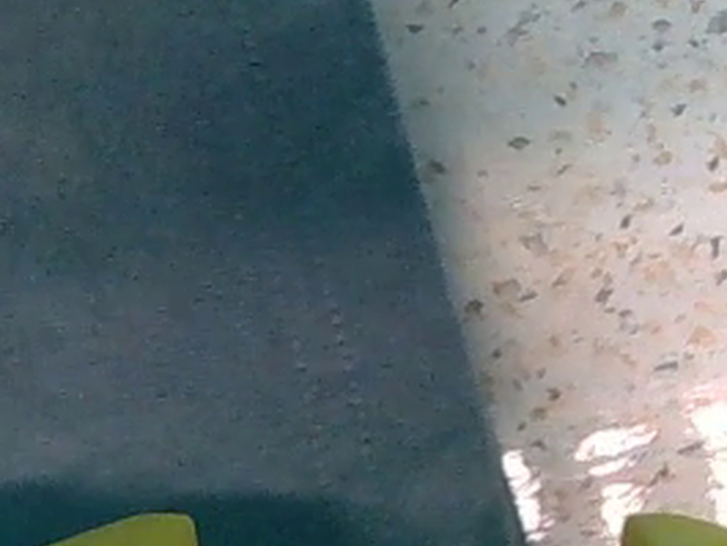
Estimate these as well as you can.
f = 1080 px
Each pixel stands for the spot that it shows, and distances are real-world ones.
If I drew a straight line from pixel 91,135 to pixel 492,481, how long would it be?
About 2.7 inches, straight-line.
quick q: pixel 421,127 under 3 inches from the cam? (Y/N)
N.
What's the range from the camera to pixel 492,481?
Somewhere near 5.6 inches.
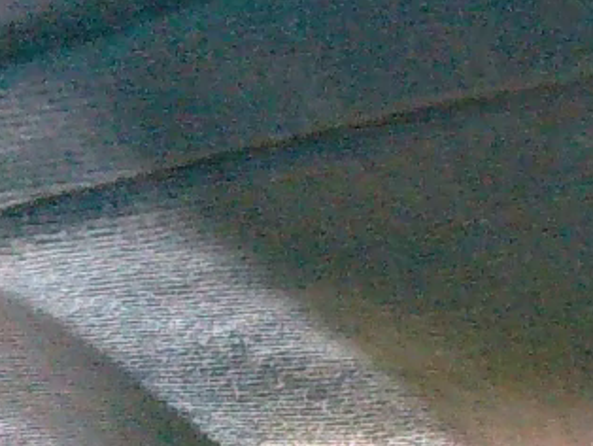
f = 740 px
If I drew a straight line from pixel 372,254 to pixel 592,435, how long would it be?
About 1.4 inches, straight-line.
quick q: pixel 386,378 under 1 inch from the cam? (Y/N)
N.
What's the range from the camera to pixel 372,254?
Somewhere near 2.8 inches.
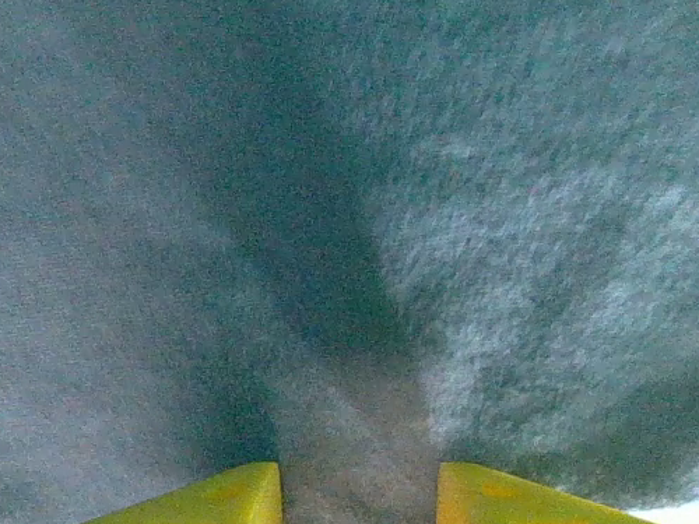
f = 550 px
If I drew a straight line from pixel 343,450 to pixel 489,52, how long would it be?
About 2.6 inches, straight-line.
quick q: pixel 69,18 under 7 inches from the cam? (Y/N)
Y.
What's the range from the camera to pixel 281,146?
Somewhere near 3.0 inches.
